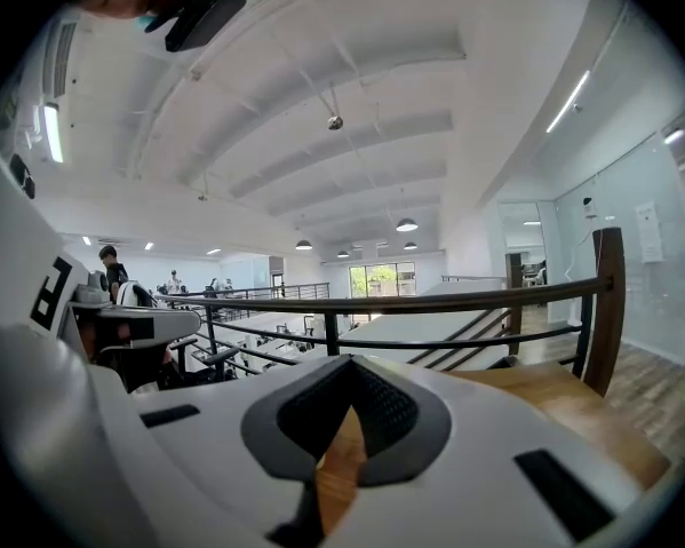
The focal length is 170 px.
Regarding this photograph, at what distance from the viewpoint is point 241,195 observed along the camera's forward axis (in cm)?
416.8

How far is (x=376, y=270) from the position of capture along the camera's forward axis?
5.968m

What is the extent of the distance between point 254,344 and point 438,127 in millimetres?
7042

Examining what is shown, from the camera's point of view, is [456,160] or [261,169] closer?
[456,160]

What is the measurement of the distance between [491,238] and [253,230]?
235.24 inches

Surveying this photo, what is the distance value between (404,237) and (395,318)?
410.3 centimetres

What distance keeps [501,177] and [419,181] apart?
2.766 metres

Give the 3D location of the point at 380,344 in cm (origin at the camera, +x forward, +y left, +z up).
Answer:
(80.5, -18.4, -35.1)

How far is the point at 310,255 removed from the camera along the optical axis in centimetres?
621.0

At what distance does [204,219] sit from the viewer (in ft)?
12.854

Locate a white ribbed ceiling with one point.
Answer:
(361,101)

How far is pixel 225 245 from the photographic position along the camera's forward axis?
4428mm

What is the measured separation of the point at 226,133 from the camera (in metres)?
2.180

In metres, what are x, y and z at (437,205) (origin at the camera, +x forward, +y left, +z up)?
(4.703, -2.918, 2.135)

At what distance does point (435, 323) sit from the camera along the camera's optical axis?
200.1 cm

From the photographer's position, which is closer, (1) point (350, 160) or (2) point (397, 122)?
(2) point (397, 122)

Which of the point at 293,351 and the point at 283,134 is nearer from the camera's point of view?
the point at 283,134

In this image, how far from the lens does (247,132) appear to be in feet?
7.178
